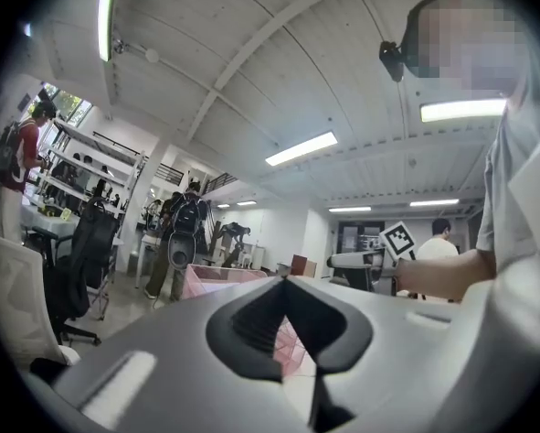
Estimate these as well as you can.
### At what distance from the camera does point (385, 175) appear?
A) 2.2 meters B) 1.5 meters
A)

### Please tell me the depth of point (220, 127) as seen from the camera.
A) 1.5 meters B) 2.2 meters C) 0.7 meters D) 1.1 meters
B)

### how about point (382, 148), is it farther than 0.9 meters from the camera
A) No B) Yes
B)

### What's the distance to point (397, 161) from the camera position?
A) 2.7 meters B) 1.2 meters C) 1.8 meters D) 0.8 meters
C)

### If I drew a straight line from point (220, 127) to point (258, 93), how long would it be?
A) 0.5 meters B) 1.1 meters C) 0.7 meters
B)

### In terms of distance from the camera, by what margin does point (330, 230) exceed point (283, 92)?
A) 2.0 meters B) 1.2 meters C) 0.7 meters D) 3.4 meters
D)

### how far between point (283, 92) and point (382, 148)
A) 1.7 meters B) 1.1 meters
A)

